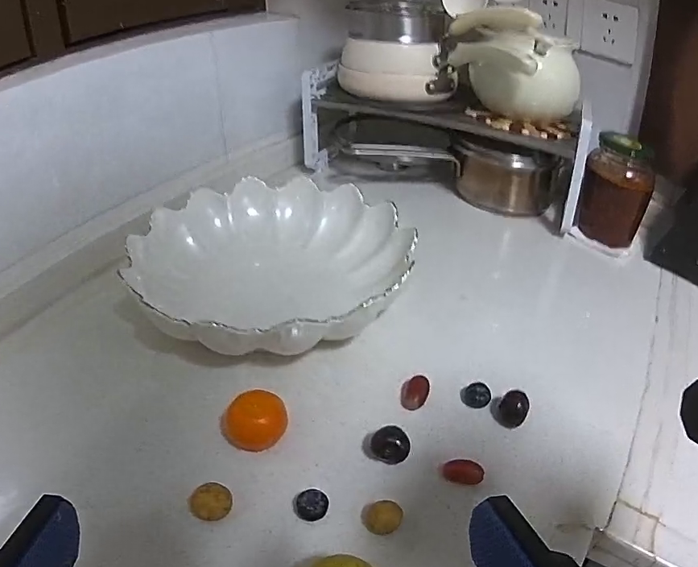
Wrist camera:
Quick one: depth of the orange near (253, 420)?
32.9cm
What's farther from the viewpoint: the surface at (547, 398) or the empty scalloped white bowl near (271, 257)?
The empty scalloped white bowl near (271, 257)
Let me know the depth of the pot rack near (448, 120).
62.0cm
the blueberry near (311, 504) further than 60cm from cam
Nope
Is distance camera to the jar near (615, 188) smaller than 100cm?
Yep
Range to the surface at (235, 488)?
31.5cm
